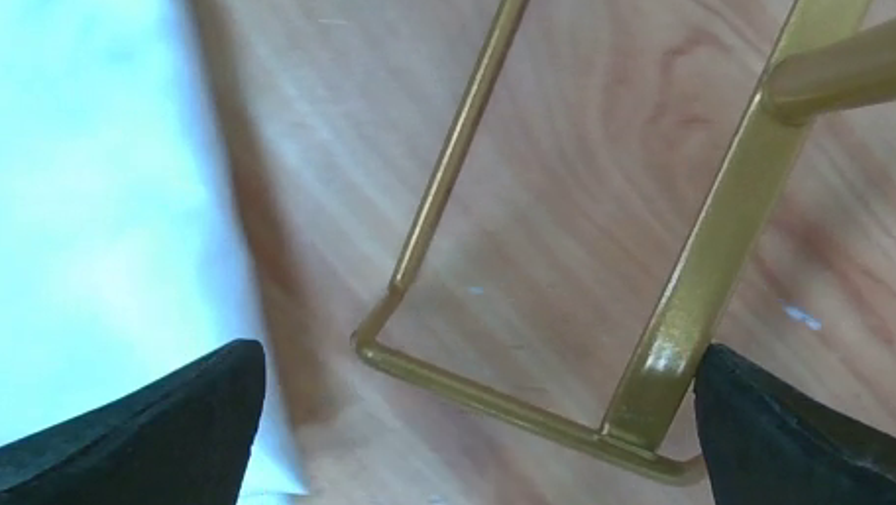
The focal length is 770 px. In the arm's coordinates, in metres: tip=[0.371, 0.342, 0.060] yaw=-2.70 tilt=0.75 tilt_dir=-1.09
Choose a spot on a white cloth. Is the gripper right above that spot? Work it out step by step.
White cloth: at (67, 256)
Going straight down, the gripper lands at: (487, 321)
Offset right in the picture ≈ -0.096 m
Offset up in the picture ≈ 0.017 m
Picture right, in the arm's axes = (cos(yaw), sin(yaw)) = (cos(-2.70), sin(-2.70)) = (-0.904, -0.427)
Picture up, in the arm's axes = (-sin(yaw), cos(yaw)) = (0.427, -0.904)
Move = offset right · picture right + offset up · picture up = -0.096 · (-0.904, -0.427) + 0.017 · (0.427, -0.904) = (0.094, 0.026) m
Goal = tip + move = (0.371, 0.342) + (0.094, 0.026) = (0.465, 0.368) m
Length of the move = √(0.094² + 0.026²) = 0.098 m
Lined up (within 0.02 m)? 0.098 ≥ 0.02, so no
